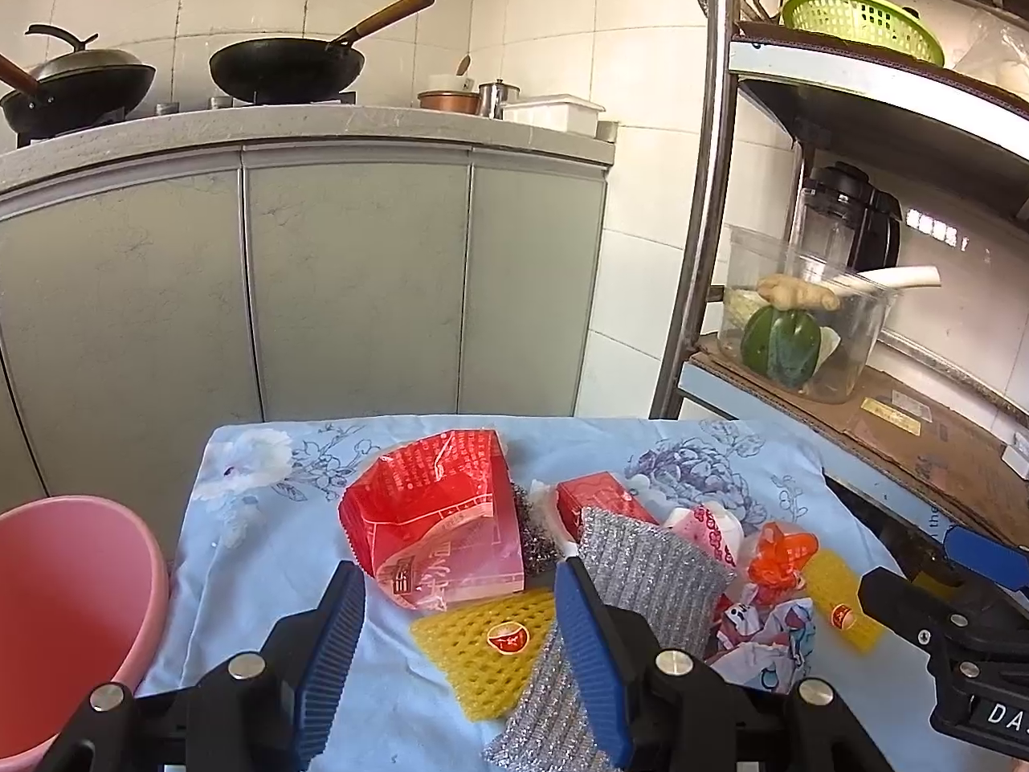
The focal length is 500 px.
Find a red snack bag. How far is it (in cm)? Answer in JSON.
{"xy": [429, 516], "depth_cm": 21.9}
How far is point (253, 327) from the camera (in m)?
0.686
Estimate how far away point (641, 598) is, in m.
0.203
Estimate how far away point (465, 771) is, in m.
0.177
